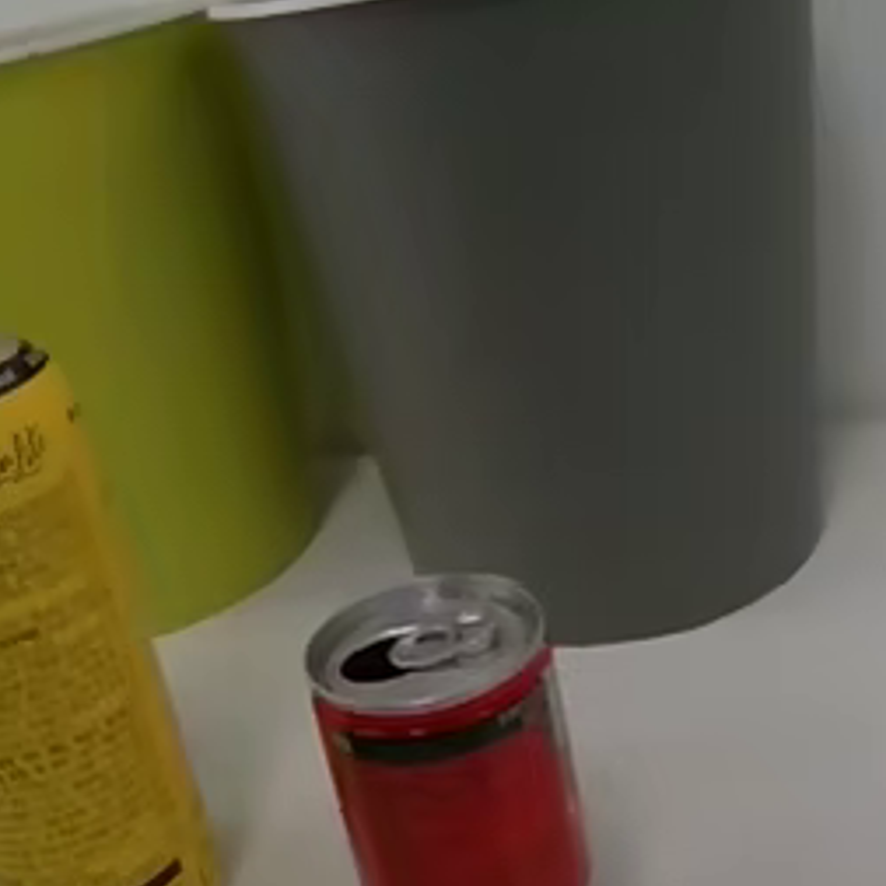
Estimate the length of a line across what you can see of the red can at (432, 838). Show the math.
Physical span ≈ 5.0 cm
Edges: (352, 855), (579, 809)
Apparent span = √((579 − 352)² + (855 − 809)²) = 232 px
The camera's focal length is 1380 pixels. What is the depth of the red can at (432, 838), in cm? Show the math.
Depth = focal length × physical span / apparent span = 1380 × 5.0 / 232 = 29.7 cm
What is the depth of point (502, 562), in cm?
46.7
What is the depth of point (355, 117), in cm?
40.7
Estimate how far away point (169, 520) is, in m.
0.52
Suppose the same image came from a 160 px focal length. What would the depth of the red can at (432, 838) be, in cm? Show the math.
Depth = focal length × physical span / apparent span = 160 × 5.0 / 232 = 3.4 cm
